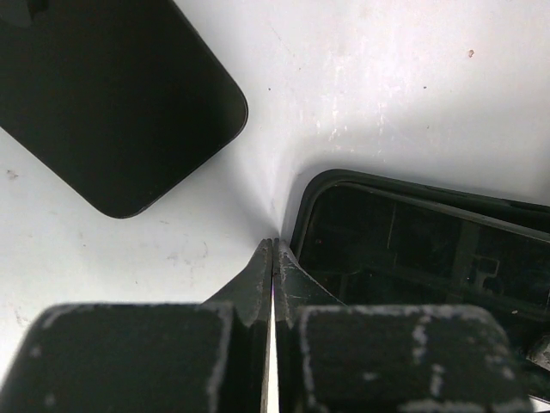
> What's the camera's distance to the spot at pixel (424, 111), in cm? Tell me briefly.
The depth of the spot at pixel (424, 111) is 13.4 cm.
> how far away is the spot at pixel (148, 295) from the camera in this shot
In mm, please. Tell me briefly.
Looking through the camera, the spot at pixel (148, 295) is about 155 mm away.
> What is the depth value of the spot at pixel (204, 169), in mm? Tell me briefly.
Along the camera's viewing axis, the spot at pixel (204, 169) is 133 mm out.
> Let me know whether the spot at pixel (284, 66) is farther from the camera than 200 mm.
no
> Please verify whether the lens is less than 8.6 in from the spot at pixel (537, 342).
yes
